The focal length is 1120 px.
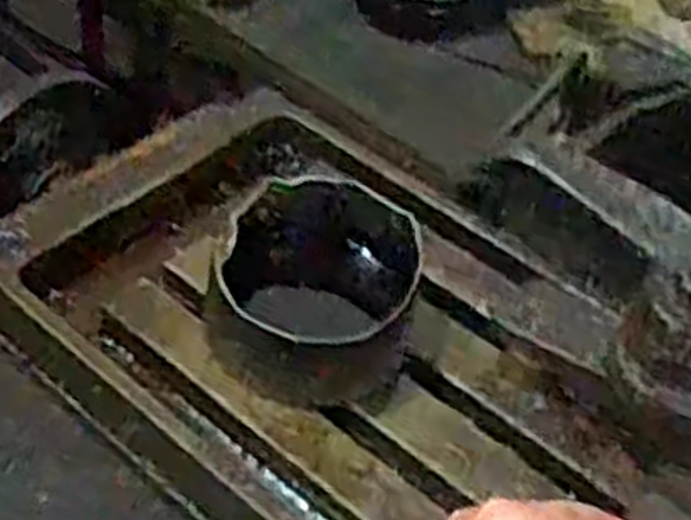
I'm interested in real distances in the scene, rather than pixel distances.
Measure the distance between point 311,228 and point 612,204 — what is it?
0.618ft

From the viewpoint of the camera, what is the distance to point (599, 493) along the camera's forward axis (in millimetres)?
538

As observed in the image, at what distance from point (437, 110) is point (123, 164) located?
0.899 metres

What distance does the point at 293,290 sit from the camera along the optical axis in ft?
1.916

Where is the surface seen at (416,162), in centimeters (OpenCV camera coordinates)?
(8.3, -11.6, 132.4)

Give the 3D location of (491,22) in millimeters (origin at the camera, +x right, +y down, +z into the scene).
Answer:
(205, -333, 1567)

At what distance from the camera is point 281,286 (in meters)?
0.583

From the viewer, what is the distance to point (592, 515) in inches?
16.32

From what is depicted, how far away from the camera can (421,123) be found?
59.43 inches

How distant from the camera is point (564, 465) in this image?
0.547 m

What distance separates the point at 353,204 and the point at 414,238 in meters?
0.038

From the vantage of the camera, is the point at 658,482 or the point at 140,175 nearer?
the point at 658,482

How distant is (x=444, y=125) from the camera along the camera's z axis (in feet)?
5.020

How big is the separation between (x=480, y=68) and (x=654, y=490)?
1.094 m

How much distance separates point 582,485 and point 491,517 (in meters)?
0.164

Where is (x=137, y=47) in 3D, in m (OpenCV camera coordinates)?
(-0.333, -0.338, 1.748)

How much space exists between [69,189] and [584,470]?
328 millimetres

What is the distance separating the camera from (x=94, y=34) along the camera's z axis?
5.681 ft

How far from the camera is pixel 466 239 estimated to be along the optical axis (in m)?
0.653
